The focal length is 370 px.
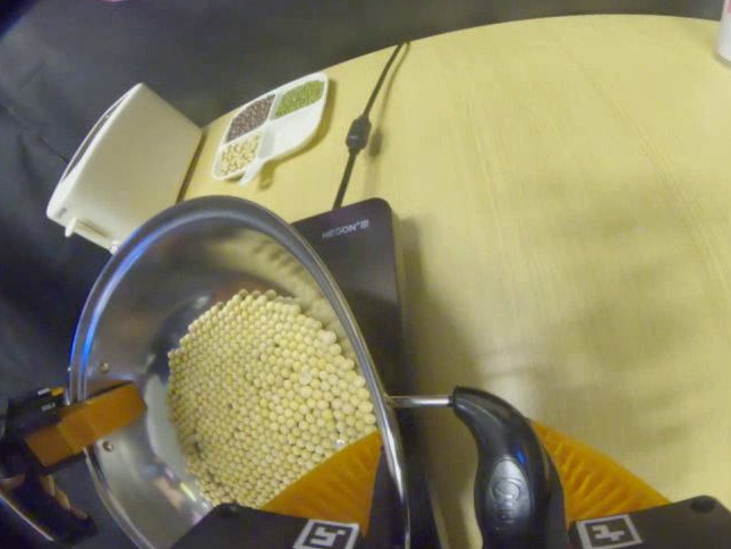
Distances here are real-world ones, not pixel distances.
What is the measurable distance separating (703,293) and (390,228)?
0.20 m

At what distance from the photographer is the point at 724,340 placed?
135 millimetres

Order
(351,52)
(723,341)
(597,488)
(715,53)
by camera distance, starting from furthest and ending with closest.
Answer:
(351,52) → (715,53) → (723,341) → (597,488)

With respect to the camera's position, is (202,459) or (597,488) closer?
(597,488)

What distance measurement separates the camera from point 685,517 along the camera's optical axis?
0.131ft

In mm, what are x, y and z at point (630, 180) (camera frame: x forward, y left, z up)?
(202, -185, 80)

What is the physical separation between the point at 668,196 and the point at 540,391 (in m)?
0.18

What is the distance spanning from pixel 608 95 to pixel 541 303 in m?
0.23

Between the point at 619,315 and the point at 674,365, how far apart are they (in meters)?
0.05

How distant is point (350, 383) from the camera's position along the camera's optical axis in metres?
0.17

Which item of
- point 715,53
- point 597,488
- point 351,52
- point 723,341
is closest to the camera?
point 597,488

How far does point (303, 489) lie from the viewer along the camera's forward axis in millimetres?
95

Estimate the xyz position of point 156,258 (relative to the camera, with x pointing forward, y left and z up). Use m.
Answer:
(0.215, 0.142, 0.013)

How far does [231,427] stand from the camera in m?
0.20

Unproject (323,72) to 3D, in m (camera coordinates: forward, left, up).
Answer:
(0.427, 0.076, 0.309)

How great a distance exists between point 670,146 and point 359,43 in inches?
15.53

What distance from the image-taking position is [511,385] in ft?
0.63

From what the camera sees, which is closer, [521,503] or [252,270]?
[521,503]

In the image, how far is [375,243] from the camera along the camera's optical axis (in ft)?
0.67

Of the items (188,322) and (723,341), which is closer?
(723,341)

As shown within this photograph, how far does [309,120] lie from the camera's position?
34.3 centimetres

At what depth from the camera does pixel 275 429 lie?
0.19m

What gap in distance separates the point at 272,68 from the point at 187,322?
0.40m
